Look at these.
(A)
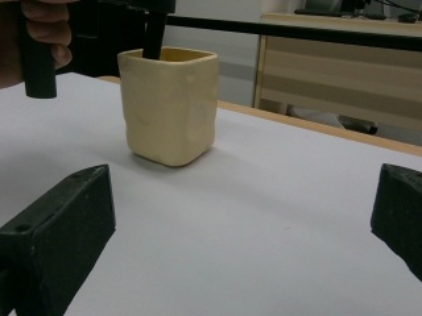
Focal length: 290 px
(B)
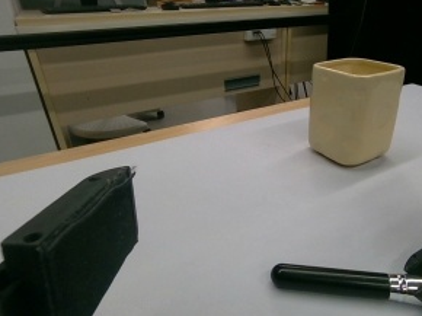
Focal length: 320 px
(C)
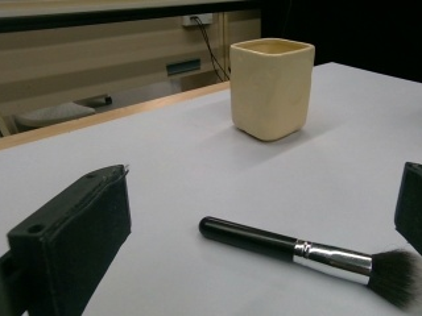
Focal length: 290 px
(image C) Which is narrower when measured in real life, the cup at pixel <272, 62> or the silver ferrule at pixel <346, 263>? silver ferrule
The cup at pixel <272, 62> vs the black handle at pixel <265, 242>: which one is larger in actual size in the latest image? cup
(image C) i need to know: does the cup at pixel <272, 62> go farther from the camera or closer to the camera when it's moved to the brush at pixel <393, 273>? closer
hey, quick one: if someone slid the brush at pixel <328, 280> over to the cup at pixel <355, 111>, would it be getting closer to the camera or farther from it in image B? farther
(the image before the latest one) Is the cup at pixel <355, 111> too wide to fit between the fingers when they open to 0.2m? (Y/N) N
